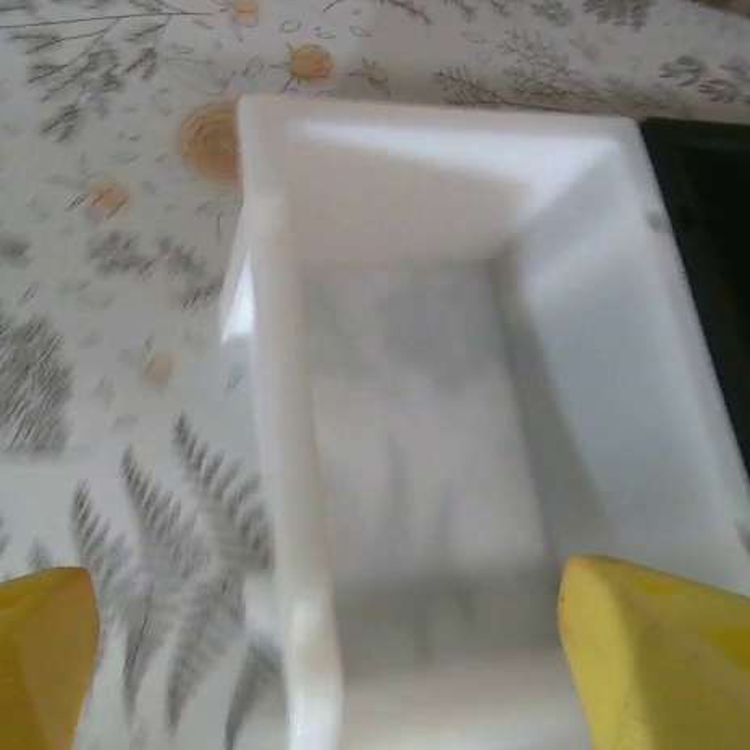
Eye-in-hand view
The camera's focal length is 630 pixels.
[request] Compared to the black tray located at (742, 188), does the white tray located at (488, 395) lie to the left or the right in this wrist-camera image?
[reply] Left
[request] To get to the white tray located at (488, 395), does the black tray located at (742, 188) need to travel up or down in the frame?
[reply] Down
